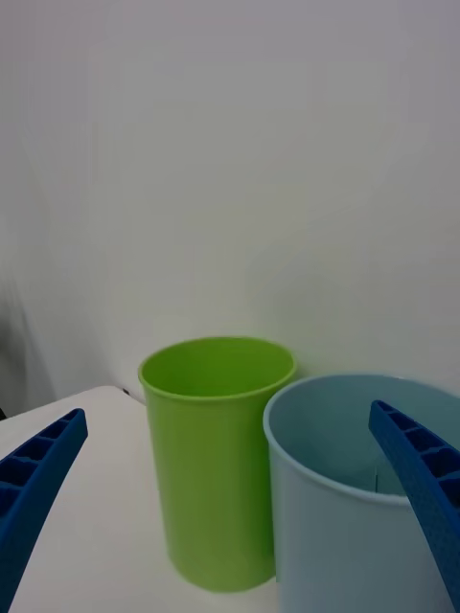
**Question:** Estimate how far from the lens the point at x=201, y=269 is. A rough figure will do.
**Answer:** 54 cm

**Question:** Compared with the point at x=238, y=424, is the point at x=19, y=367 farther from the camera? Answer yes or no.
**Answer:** yes

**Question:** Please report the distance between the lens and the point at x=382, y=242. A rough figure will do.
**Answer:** 34 cm

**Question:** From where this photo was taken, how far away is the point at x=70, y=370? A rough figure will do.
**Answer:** 110 cm

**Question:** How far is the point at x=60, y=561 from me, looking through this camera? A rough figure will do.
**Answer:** 42 cm

